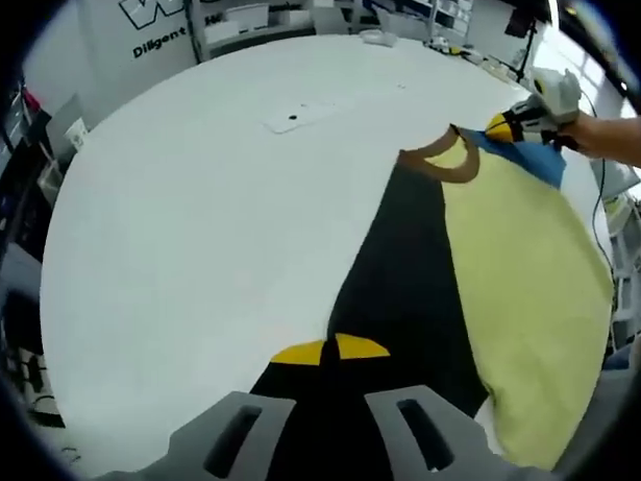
1. Is the camera more than 64 centimeters away from point x=478, y=107?
Options: No | Yes
No
2. Is the camera more than 16 centimeters away from point x=282, y=160?
Options: Yes | No
Yes
3. Is the camera more than 10 centimeters away from point x=353, y=240?
Options: No | Yes
Yes
4. Is the camera more than 70 centimeters away from point x=443, y=82?
Options: Yes | No
No
5. Is the camera more than 11 centimeters away from point x=361, y=206?
Options: Yes | No
Yes
6. Is the camera more than 20 centimeters away from point x=479, y=365?
Options: No | Yes
No
